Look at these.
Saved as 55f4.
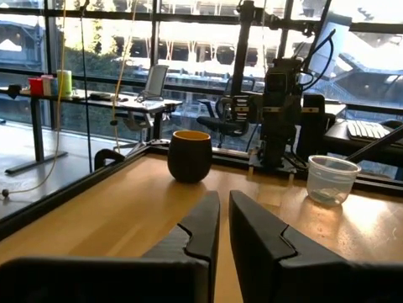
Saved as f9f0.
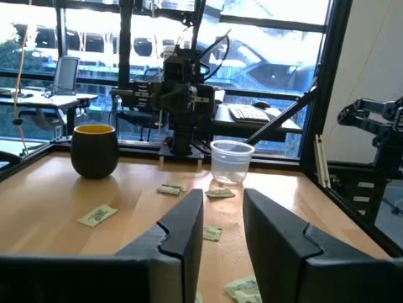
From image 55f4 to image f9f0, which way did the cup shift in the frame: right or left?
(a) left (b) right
a
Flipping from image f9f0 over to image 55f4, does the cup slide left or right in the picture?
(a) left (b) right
b
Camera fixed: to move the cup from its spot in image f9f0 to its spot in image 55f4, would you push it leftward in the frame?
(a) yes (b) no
b
